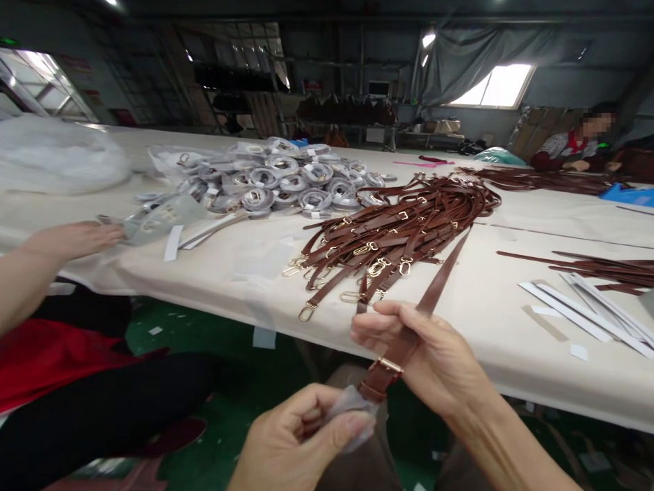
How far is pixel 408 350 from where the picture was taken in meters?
0.214

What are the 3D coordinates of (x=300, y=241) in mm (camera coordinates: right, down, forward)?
(-62, -16, 622)

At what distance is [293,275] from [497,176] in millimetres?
1372

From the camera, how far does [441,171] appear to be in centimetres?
130.1

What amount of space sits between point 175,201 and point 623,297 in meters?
1.130

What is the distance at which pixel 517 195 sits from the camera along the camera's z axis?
0.831 metres

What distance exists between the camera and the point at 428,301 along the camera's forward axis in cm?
23.8

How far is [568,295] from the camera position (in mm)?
379

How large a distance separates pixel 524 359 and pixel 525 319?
0.093 m

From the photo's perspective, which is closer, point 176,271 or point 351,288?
point 351,288

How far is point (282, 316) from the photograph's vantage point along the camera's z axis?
0.492m

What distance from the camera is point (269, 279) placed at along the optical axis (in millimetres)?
516

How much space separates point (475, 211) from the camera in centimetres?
67.8

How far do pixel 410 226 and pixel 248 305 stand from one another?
45.3 cm

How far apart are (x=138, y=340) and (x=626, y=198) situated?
2.367 m

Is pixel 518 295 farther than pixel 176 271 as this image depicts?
No

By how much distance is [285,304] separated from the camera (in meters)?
0.473

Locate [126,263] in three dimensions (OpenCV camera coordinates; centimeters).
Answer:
(-43.7, 5.1, 63.0)

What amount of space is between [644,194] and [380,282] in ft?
4.421

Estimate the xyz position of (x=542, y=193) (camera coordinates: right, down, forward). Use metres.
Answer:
(1.010, -0.327, 0.853)
